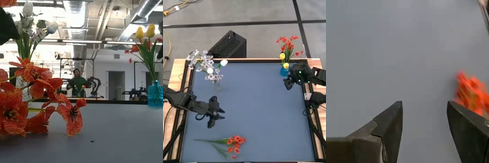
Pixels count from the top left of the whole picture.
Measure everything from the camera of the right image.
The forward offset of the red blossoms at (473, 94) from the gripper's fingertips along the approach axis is 12.8 centimetres.
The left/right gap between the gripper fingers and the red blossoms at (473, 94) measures 9.4 centimetres right.
